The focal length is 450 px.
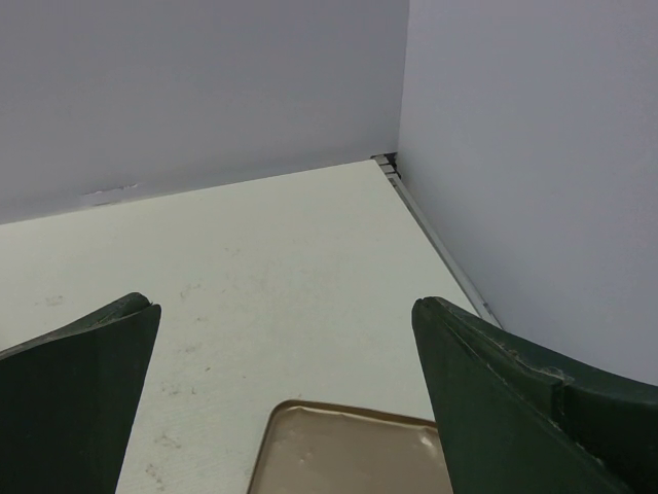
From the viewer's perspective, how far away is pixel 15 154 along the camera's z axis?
65.5cm

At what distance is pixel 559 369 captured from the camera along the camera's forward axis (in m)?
0.087

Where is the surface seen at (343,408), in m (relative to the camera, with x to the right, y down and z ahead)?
(0.014, 0.157, 0.437)

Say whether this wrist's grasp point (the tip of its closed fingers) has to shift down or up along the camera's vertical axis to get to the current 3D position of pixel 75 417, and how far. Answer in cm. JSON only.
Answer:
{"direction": "down", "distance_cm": 1.9}

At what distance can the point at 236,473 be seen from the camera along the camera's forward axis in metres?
0.392

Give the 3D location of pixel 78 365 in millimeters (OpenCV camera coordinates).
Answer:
(-54, 26, 92)

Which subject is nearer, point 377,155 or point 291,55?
point 291,55

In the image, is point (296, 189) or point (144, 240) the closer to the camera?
point (144, 240)

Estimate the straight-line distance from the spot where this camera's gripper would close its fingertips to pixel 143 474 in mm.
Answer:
343

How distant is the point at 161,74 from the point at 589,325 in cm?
62.4

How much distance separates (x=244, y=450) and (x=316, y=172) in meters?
0.477

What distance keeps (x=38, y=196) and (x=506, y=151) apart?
713mm

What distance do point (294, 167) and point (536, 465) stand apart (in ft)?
2.447

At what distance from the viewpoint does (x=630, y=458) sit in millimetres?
60

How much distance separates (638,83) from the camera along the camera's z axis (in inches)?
13.92

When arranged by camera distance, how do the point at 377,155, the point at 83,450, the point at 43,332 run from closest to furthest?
the point at 83,450 < the point at 43,332 < the point at 377,155

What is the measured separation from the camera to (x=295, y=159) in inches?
30.94

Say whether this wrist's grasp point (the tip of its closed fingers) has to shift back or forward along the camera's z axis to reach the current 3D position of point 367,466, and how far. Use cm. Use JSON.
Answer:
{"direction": "forward", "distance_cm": 24.9}

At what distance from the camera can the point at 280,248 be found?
61.8cm

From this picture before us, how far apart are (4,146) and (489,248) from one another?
72.2cm

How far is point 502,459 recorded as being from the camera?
94 mm

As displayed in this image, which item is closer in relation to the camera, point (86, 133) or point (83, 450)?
point (83, 450)

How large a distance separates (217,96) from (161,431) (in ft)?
1.603

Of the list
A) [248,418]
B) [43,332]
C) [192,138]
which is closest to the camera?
[248,418]

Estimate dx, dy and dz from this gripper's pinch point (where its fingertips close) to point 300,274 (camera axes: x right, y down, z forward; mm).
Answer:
(-22, 17, 431)

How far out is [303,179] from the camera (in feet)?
2.455

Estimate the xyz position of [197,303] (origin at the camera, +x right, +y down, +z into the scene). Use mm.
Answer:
(-164, 70, 546)
